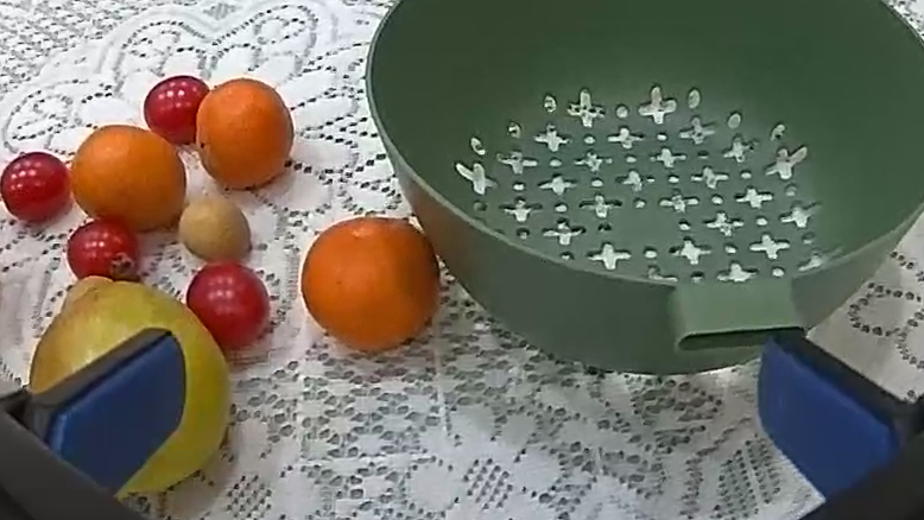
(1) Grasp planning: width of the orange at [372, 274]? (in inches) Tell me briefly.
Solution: The orange at [372, 274] measures 1.8 in across.
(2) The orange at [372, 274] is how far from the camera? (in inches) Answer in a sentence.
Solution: The photo places the orange at [372, 274] at a depth of 11.0 in.
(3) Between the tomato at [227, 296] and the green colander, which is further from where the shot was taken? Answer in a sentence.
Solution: Of the green colander and the tomato at [227, 296], the one sitting further away is the green colander.
